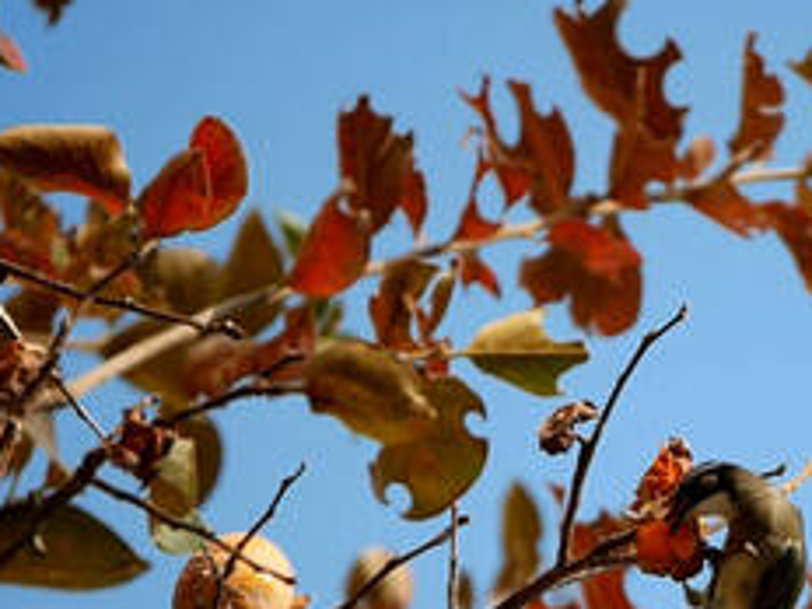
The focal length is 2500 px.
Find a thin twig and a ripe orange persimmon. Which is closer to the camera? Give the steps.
Thin twig: at (600, 432), depth ≈ 85.1 cm
Ripe orange persimmon: at (236, 600), depth ≈ 102.0 cm
Depths: 85.1 < 102.0
Answer: thin twig
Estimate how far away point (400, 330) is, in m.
1.163
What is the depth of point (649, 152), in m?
1.323
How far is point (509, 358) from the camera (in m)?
1.109
